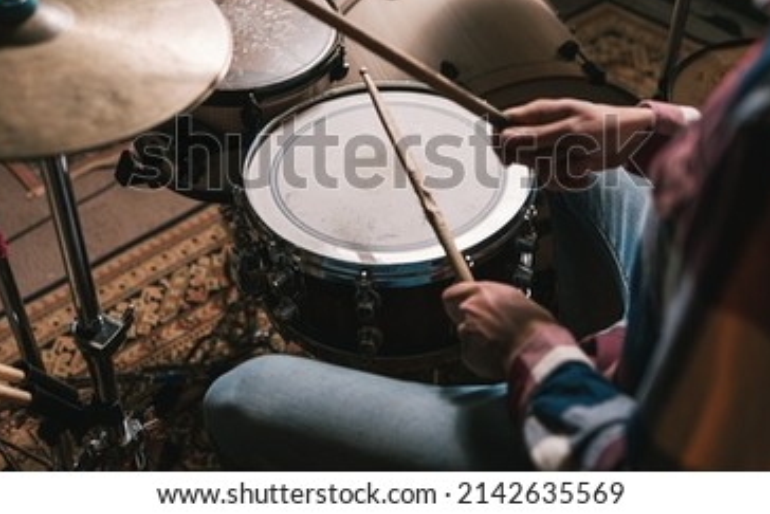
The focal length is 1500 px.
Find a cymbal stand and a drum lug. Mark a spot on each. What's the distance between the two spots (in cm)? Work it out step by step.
Cymbal stand: pixel (92, 316), depth ≈ 156.7 cm
Drum lug: pixel (527, 252), depth ≈ 166.3 cm
Gap across the image ≈ 46.7 cm
Depth gap = 166.3 - 156.7 = 9.6 cm
Total distance = √(gap across the image² + depth gap²) = √(46.7² + 9.6²) = 47.7 cm
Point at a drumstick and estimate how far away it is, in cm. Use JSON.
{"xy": [354, 30], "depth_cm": 145.4}
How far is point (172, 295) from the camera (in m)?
2.153
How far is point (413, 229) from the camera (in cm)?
162.6
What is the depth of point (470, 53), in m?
1.967
